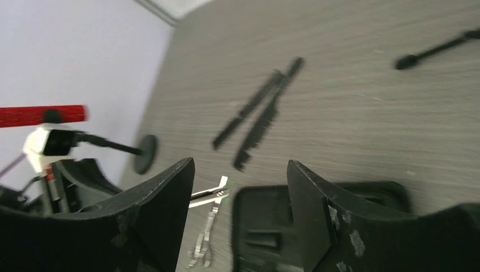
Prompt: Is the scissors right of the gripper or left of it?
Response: left

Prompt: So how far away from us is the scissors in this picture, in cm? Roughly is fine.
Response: 40

